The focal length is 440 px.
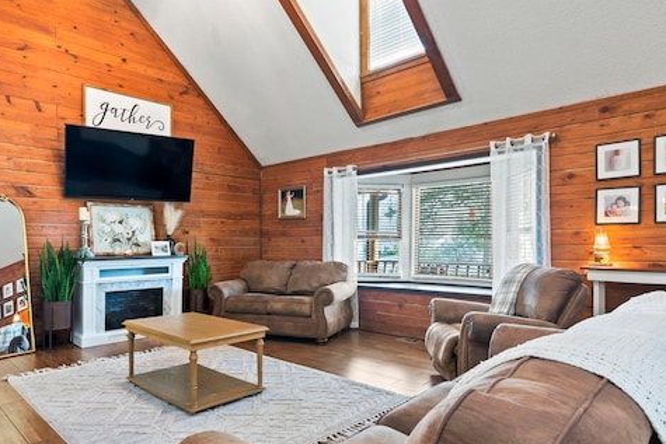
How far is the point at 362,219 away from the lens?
6.00 m

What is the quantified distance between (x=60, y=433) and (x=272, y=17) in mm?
4131

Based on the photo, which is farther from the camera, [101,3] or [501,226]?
[101,3]

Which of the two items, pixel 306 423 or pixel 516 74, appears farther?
pixel 516 74

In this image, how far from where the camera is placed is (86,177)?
475cm

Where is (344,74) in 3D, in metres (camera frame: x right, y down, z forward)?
(0.12, -1.58, 4.85)

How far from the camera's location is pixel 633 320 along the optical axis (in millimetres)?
1004

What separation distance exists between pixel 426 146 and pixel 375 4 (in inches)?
61.9

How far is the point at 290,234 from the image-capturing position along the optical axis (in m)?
6.25

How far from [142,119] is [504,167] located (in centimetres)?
419

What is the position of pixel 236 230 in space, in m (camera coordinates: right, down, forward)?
(-1.41, 0.14, 6.34)

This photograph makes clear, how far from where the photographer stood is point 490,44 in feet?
12.3

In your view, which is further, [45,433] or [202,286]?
[202,286]

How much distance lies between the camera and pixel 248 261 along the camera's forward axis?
255 inches

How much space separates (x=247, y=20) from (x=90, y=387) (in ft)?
12.9

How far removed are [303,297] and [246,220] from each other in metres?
2.14

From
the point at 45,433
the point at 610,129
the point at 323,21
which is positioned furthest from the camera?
the point at 323,21

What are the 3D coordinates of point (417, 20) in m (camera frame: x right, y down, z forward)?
(0.72, -1.71, 3.85)

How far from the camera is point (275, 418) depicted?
2561 millimetres

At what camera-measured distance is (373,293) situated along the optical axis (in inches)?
206

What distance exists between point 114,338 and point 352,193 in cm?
317

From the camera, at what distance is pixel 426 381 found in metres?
3.32

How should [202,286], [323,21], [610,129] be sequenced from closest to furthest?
[610,129]
[323,21]
[202,286]
